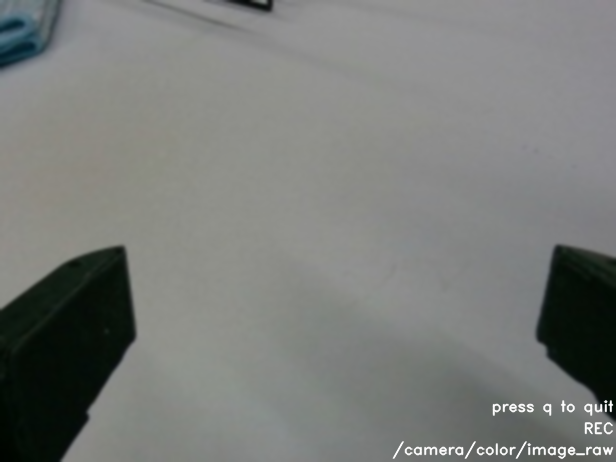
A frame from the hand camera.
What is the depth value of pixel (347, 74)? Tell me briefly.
Around 9.1 inches.
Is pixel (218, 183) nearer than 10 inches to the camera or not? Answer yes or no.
yes
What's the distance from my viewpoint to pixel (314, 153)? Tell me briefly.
Somewhere near 7.7 inches.
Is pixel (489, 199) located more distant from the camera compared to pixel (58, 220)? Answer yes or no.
no
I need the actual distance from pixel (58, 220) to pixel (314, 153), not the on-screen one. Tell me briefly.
Around 5.2 inches.
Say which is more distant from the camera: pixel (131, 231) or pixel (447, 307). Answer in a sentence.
That would be pixel (131, 231).
